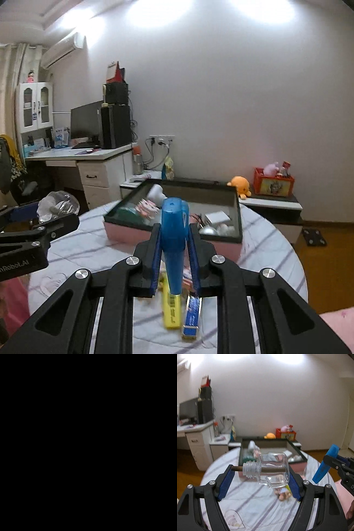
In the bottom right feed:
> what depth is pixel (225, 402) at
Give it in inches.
It's about 46.3 in away.
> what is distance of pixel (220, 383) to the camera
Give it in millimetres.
I'd estimate 1014 mm.
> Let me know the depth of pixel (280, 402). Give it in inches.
The depth is 52.9 in.
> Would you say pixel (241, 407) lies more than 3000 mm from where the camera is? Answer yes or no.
no
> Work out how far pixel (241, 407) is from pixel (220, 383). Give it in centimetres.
They're about 58.6 cm apart.
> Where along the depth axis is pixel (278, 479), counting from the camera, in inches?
The camera is 3.8 in from pixel (278, 479).
